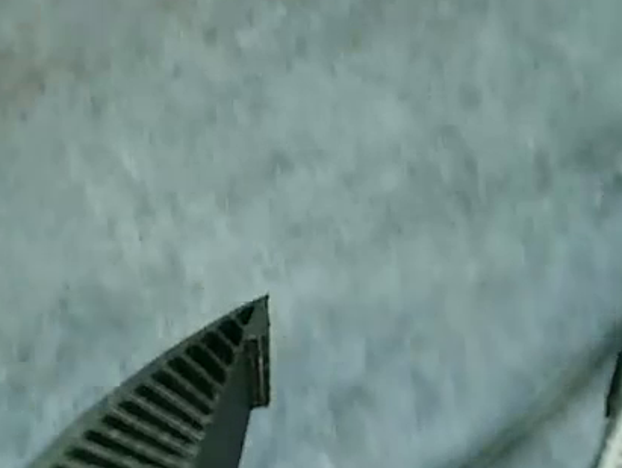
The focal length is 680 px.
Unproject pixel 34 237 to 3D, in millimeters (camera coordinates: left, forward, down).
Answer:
(92, 227, 1)

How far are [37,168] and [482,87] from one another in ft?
0.495

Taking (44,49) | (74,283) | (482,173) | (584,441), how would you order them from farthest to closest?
1. (44,49)
2. (74,283)
3. (482,173)
4. (584,441)

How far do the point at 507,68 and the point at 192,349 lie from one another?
5.49 inches

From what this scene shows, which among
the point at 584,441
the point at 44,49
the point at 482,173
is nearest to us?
the point at 584,441

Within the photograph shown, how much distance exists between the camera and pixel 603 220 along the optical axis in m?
0.184

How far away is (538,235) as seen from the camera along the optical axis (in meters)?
0.187

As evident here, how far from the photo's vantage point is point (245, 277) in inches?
8.07

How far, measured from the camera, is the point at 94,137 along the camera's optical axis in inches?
9.20

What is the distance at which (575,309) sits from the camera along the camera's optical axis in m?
0.180

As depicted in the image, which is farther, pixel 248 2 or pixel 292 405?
pixel 248 2

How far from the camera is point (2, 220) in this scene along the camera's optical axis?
9.16 inches

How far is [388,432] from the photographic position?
0.600 feet

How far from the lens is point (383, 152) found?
0.675ft

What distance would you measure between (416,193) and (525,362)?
55mm

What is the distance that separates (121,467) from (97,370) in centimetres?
13.1

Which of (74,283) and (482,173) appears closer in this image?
(482,173)

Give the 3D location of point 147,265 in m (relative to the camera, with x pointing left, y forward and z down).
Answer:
(0.051, 0.214, 0.010)

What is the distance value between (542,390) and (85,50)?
190 millimetres

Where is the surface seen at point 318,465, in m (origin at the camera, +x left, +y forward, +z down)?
(-0.002, 0.185, 0.062)

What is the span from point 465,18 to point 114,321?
0.472 feet

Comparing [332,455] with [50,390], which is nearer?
[332,455]

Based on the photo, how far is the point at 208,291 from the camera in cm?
20.7
